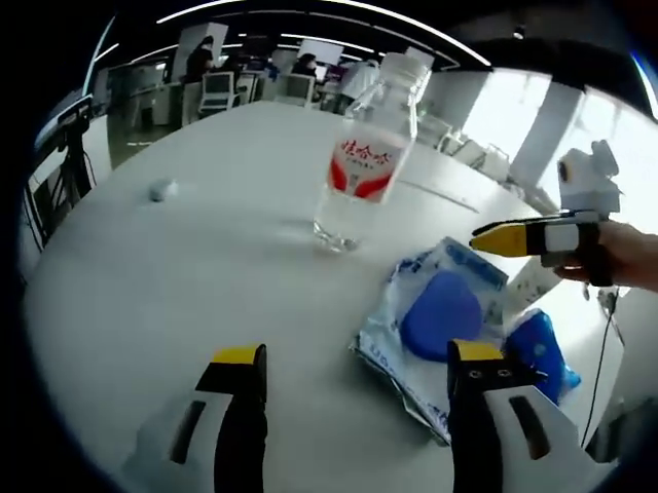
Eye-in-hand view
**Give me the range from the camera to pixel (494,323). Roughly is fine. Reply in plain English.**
I'd say 18 cm.

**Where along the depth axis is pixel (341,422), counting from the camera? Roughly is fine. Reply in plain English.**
Roughly 10 cm from the viewpoint.

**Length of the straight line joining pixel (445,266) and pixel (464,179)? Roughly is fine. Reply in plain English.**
57 cm

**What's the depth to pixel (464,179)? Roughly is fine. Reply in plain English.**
That's 65 cm.

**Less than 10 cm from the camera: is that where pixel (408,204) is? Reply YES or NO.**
NO

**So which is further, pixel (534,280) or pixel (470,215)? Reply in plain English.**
pixel (470,215)

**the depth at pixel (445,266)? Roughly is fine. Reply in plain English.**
Estimated at 23 cm.

